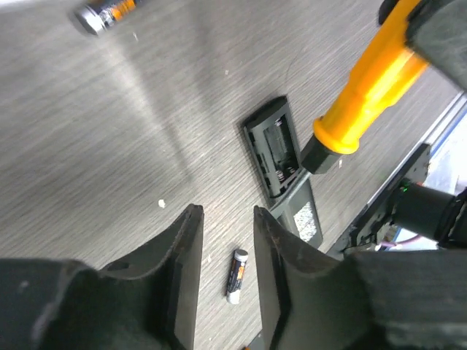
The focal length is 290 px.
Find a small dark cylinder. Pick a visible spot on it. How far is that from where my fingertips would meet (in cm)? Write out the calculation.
Where the fingertips would meet: pixel (227, 211), depth ≈ 14.9 cm
Small dark cylinder: pixel (236, 275), depth ≈ 21.3 cm
Ahead = object depth - fingertip depth = 21.3 - 14.9 = 6.4 cm
Right of the fingertips ≈ 0.5 cm
Down from the fingertips ≈ 5.5 cm
Straight-line distance = sqrt(ahead^2 + right^2 + down^2) = sqrt(6.4^2 + 0.5^2 + 5.5^2) = 8.5 cm
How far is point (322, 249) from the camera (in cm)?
30.6
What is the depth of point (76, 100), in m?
0.12
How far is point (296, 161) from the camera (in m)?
0.21
